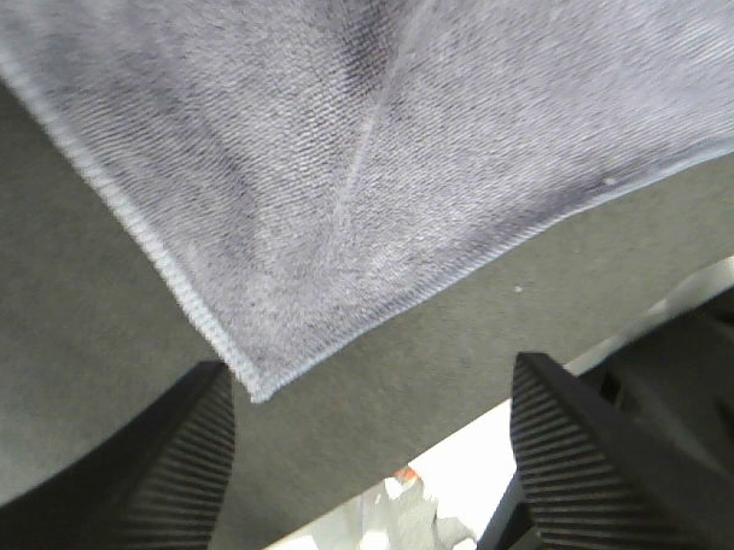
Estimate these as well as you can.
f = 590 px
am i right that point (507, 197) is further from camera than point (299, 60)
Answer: Yes.
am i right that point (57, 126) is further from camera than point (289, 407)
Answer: No.
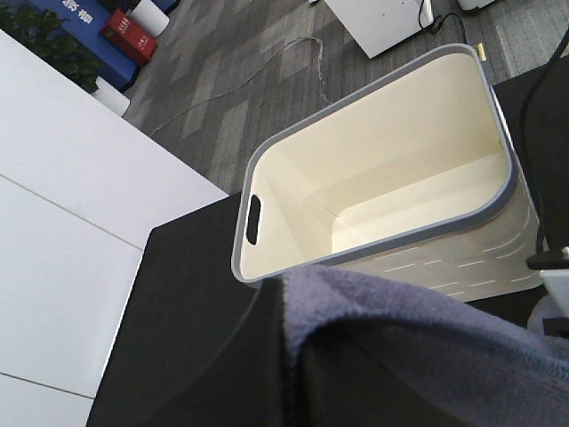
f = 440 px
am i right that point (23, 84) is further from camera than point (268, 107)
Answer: No.
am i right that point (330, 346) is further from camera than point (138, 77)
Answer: No.
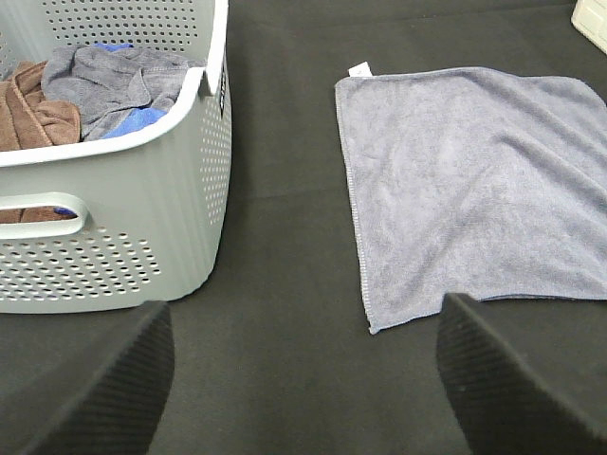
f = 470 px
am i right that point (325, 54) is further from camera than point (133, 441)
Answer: Yes.
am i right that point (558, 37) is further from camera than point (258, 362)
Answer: Yes.
